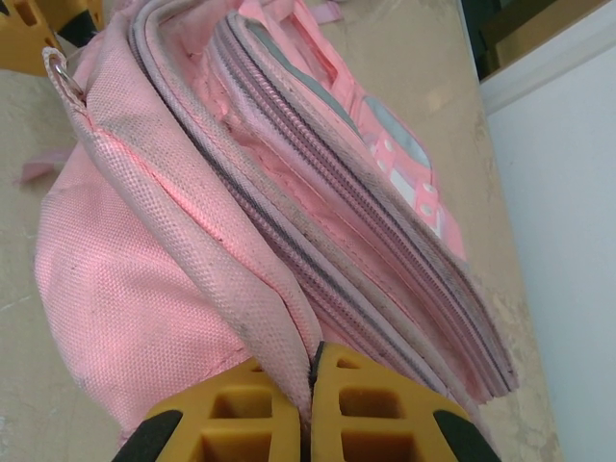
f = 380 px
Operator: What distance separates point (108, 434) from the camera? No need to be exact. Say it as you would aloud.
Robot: Two hundred seventy-one millimetres.
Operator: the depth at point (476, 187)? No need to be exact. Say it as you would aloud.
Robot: Five hundred twenty-five millimetres.
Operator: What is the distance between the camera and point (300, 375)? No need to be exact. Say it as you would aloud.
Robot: Seventy-four millimetres.
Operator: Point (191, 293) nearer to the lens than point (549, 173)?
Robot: Yep.
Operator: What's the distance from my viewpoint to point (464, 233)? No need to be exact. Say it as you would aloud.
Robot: Four hundred ninety millimetres.
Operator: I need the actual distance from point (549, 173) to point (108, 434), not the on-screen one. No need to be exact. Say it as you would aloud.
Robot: Six hundred seven millimetres.
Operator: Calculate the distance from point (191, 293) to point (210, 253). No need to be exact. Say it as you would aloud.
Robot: Twenty-two millimetres.
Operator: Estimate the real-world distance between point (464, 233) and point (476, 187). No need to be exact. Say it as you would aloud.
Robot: Eighty-one millimetres.
